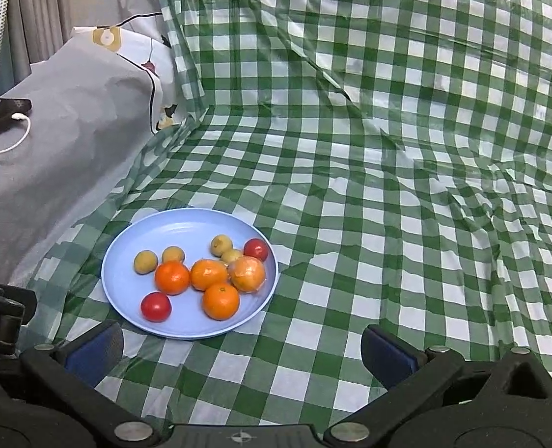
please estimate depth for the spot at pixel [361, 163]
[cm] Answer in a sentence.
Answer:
Along the camera's viewing axis, the spot at pixel [361, 163] is 64.0 centimetres out.
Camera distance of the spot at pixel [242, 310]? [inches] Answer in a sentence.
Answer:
Along the camera's viewing axis, the spot at pixel [242, 310] is 14.7 inches out.
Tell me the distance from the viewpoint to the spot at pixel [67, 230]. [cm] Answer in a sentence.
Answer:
Seen from the camera, the spot at pixel [67, 230] lies at a depth of 40.8 centimetres.
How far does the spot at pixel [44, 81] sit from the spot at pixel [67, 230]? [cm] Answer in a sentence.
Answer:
The estimated distance from the spot at pixel [44, 81] to the spot at pixel [67, 230] is 25.9 centimetres.
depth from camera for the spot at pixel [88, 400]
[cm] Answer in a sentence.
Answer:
Relative to the camera, the spot at pixel [88, 400] sits at a depth of 6.1 centimetres.
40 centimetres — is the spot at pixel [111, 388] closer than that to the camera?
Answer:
yes
